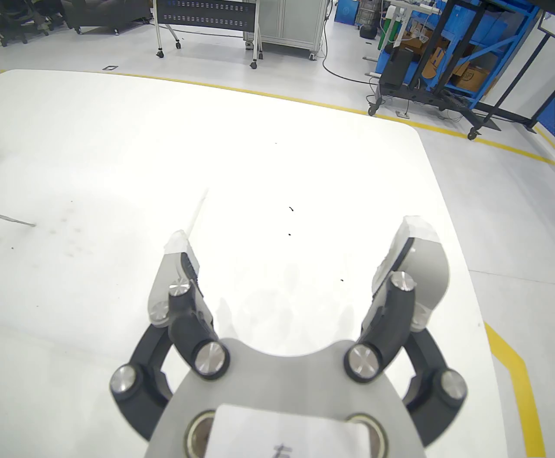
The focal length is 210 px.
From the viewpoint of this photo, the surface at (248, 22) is 195.5 cm away.
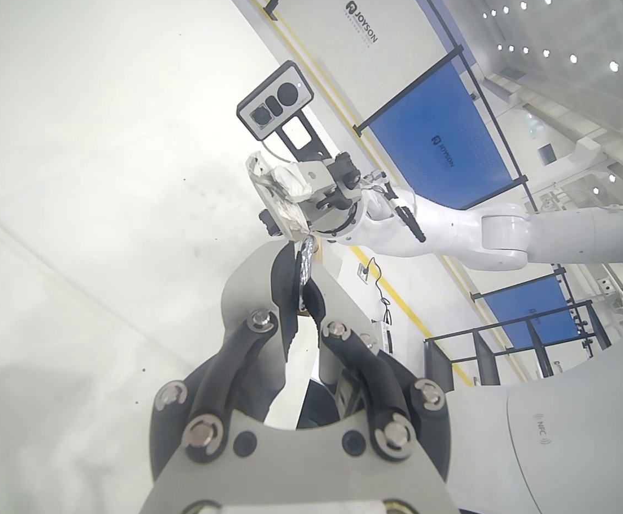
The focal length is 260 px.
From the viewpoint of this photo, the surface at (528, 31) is 439.2 cm away.
